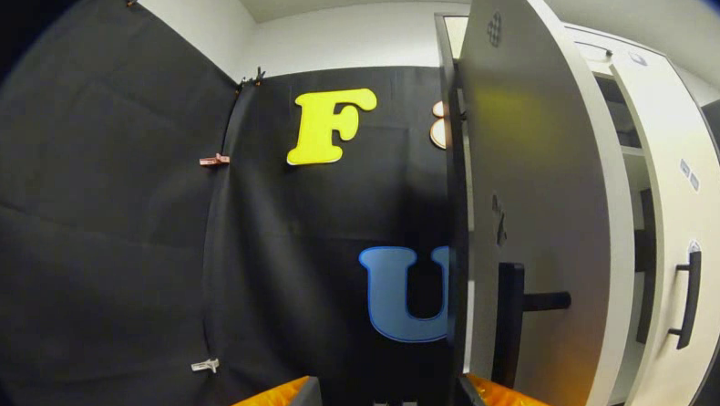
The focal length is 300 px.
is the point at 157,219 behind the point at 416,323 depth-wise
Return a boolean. False
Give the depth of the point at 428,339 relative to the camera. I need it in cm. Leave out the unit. 71.3
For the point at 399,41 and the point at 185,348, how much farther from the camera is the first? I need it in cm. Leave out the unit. 40.9
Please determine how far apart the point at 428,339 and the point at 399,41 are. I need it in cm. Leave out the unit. 123.4
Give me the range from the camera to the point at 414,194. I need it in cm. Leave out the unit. 83.3
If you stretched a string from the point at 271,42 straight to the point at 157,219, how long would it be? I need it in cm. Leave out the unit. 103.5
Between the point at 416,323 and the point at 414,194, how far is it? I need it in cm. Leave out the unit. 41.8
